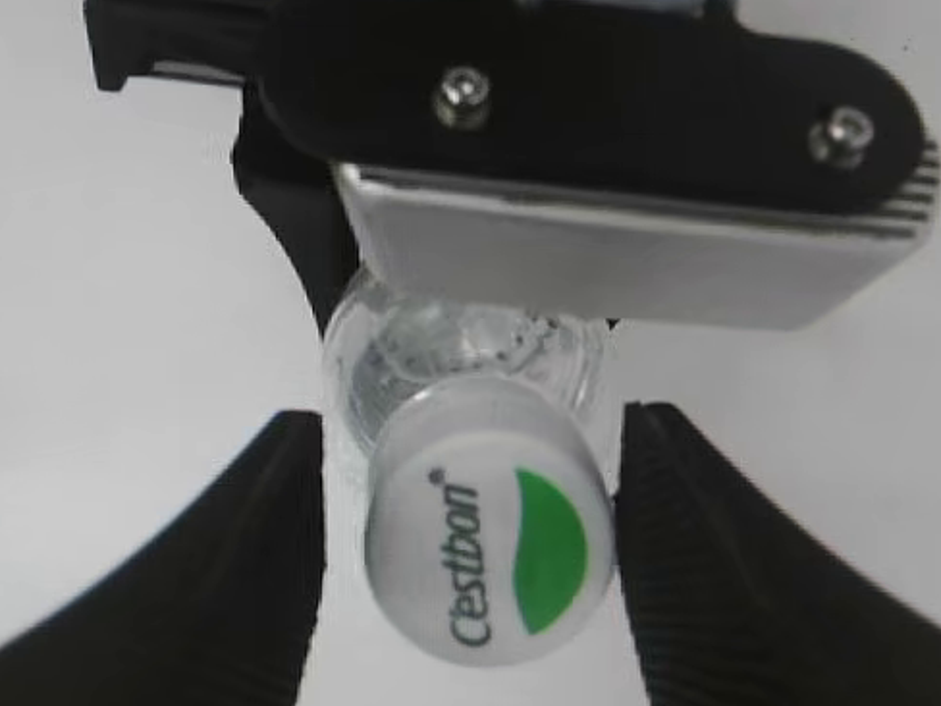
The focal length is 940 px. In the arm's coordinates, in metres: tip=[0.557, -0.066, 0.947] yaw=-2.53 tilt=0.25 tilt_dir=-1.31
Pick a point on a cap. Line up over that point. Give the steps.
Cap: at (484, 523)
Going straight down, the gripper lands at: (475, 481)
Gap right in the image ~ 0.000 m
Gap up in the image ~ -0.001 m
Image right, in the arm's axes = (cos(yaw), sin(yaw)) = (cos(-2.53), sin(-2.53)) = (-0.819, -0.574)
Image up, in the arm's axes = (-sin(yaw), cos(yaw)) = (0.574, -0.819)
Move = gap right * image right + gap up * image up = 0.000 * (-0.819, -0.574) + (-0.001) * (0.574, -0.819) = (-0.001, 0.001) m
New position = tip + move = (0.557, -0.066) + (-0.001, 0.001) = (0.556, -0.065) m
Distance to move = sqrt((-0.001)**2 + 0.001**2) = 0.001 m
Lined up to begin with (within 0.02 m)? 0.001 < 0.02, so yes
